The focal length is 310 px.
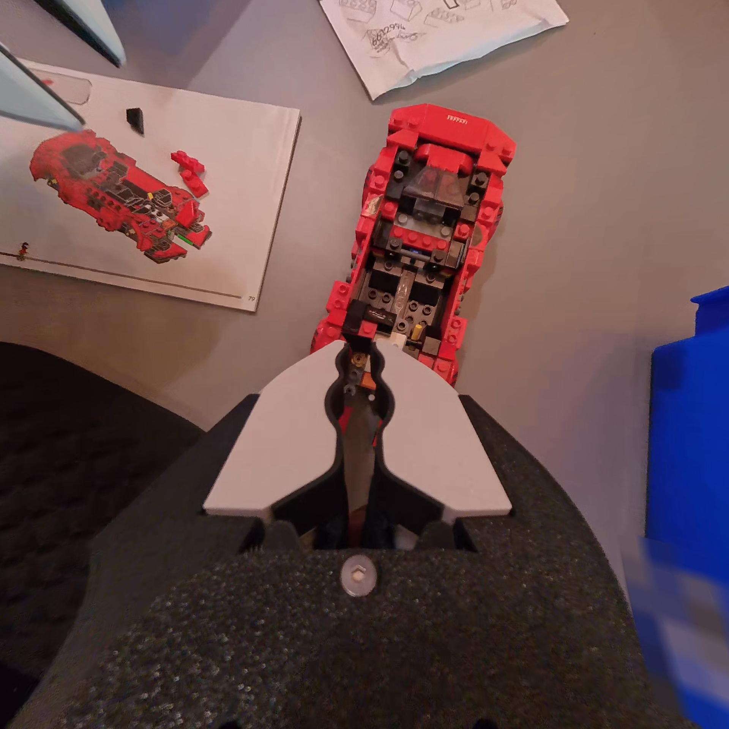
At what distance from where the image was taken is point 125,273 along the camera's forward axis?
17.5 centimetres

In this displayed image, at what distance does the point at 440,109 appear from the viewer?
153 millimetres

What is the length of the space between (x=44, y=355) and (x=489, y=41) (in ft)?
1.028

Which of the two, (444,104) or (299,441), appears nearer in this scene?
(299,441)

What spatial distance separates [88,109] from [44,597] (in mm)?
264

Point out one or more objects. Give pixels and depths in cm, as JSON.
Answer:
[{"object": "open instruction booklet", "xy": [236, 158], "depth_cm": 18.2}]

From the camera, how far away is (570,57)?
193 mm

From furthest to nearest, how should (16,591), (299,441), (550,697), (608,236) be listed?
(608,236)
(16,591)
(299,441)
(550,697)

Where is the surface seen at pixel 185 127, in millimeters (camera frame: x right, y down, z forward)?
(-108, -143, 184)

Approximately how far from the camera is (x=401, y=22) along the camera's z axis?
18.8cm

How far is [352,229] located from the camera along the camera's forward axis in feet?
0.591

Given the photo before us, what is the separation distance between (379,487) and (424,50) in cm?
24.6

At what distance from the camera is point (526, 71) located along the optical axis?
0.191 metres

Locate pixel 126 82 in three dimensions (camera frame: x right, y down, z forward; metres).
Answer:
(-0.145, -0.172, 0.187)

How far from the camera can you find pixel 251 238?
177mm

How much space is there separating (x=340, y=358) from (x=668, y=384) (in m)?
0.175

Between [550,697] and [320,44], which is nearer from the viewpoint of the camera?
[550,697]

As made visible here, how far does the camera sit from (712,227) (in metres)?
0.182
